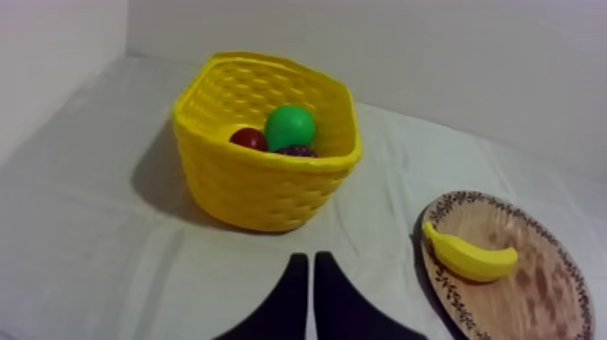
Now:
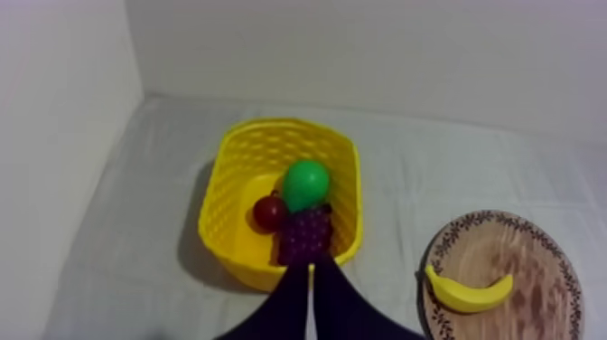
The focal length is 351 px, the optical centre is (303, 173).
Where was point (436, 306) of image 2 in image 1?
[439, 269]
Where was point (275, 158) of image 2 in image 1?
[258, 106]
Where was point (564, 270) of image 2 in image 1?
[563, 257]
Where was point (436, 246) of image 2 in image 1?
[430, 212]
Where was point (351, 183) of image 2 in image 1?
[344, 119]
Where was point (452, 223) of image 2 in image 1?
[445, 196]
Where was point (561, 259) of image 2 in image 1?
[558, 247]
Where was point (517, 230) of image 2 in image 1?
[510, 214]
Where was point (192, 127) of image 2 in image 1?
[171, 83]
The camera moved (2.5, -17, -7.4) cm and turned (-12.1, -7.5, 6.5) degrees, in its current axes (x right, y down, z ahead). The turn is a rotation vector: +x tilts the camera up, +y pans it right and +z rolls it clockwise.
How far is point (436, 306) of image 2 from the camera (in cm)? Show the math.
Match in image 1: (439, 269)
Lens distortion: too large to triangulate
Estimated depth ≈ 42.6 cm
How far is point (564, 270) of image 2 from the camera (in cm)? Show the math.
Match in image 1: (563, 257)
Lens distortion: too large to triangulate
Estimated depth ≈ 46.0 cm
